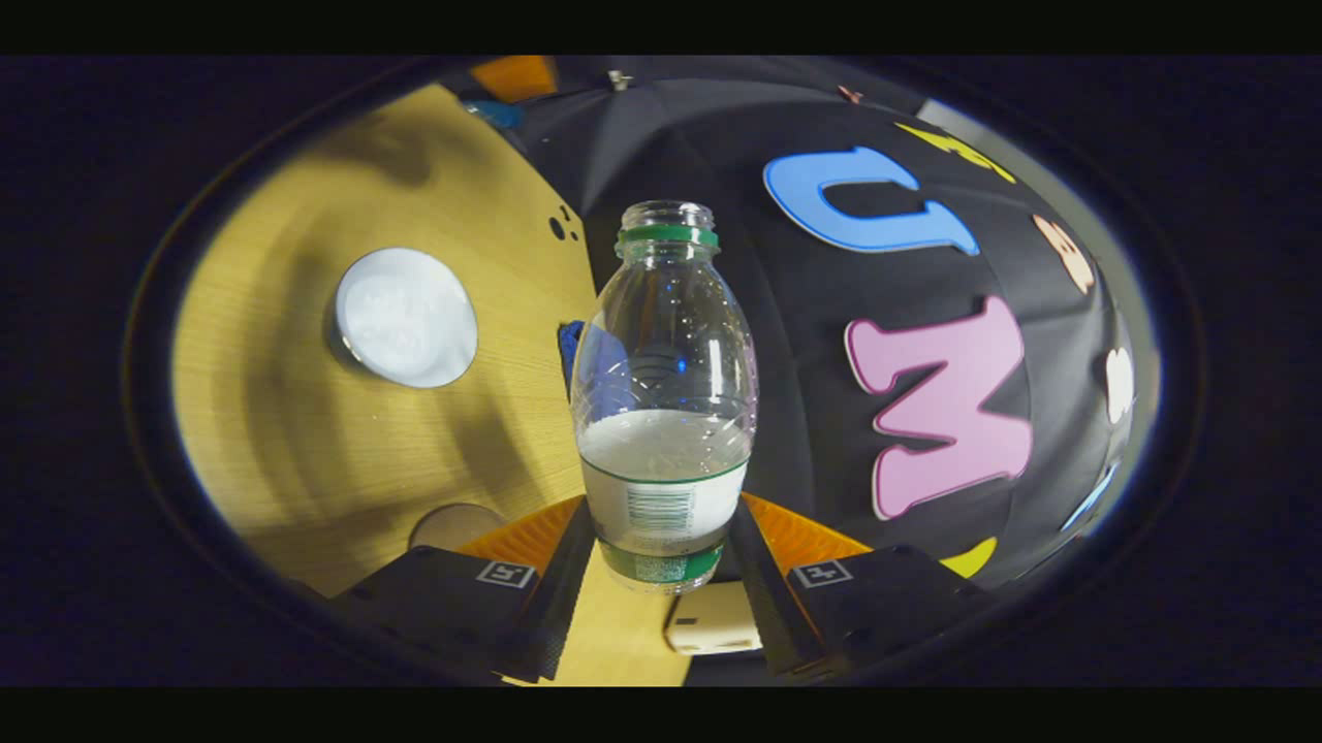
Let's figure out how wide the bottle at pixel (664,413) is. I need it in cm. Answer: 5.9 centimetres
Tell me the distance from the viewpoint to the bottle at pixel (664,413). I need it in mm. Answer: 97 millimetres
